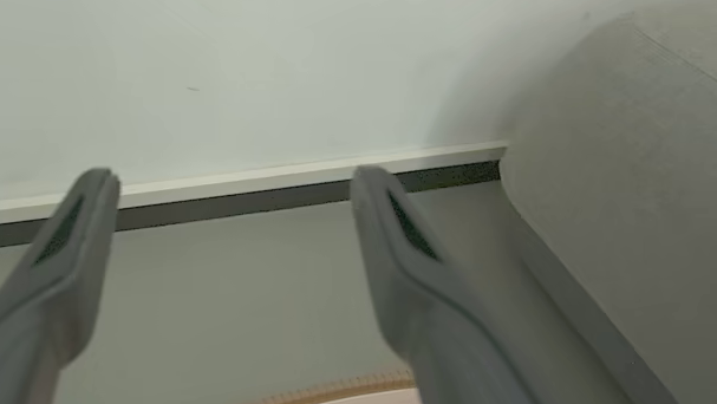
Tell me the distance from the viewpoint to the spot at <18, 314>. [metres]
about 0.068 meters

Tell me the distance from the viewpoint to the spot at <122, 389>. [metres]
about 0.546 meters

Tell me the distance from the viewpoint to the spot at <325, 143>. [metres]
about 0.735 meters

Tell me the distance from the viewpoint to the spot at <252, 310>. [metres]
about 0.650 meters

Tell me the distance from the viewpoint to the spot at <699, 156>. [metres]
about 0.515 meters

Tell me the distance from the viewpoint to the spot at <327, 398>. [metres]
about 0.434 meters

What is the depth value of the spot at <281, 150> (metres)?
about 0.713 meters

